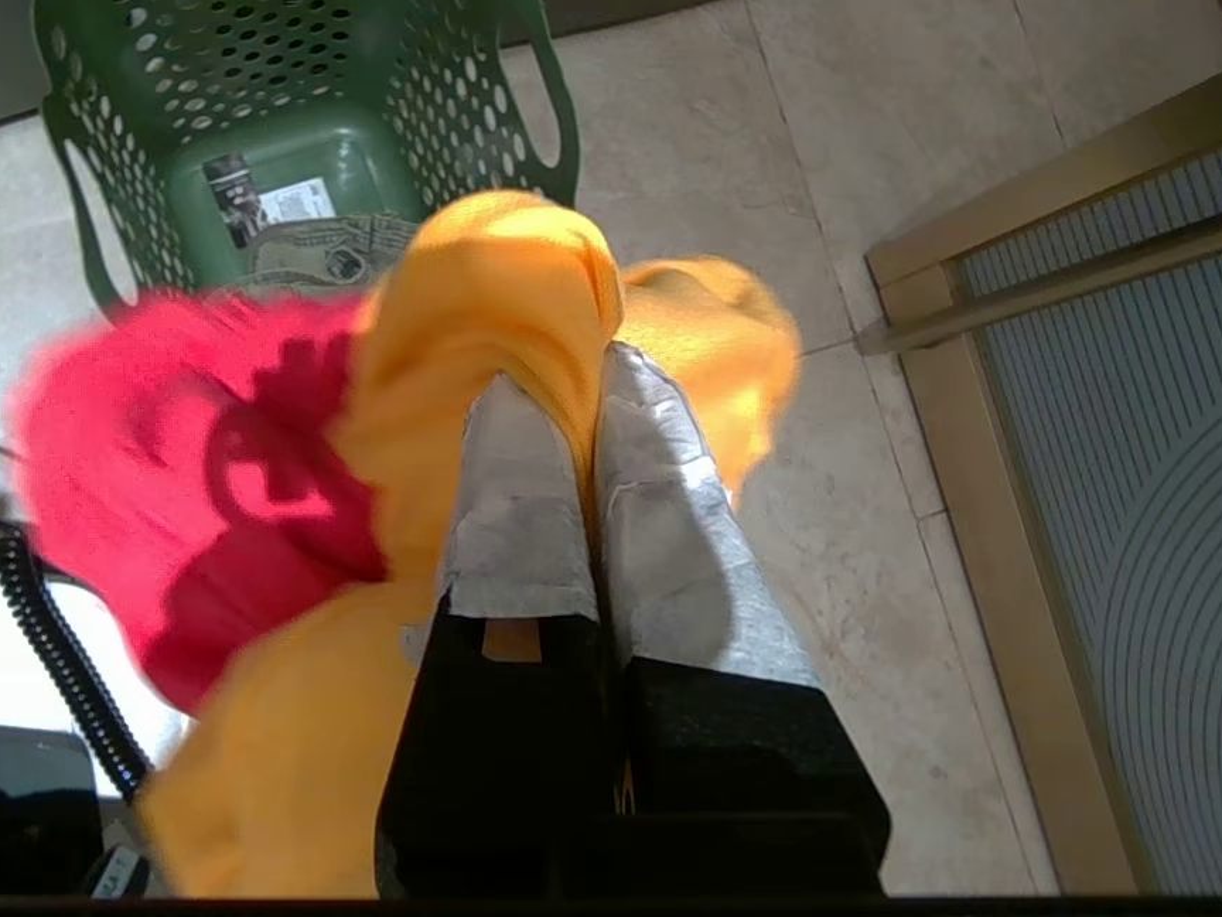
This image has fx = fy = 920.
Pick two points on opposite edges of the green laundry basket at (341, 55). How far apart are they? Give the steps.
Physical size: about 29.6 cm
Edge pixels: (46, 125), (542, 9)
Size in pixels = sqrt((542 - 46)^2 + (125 - 9)^2) = 509 px
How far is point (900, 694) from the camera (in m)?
0.931
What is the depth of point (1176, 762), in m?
0.769
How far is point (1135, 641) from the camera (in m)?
0.779
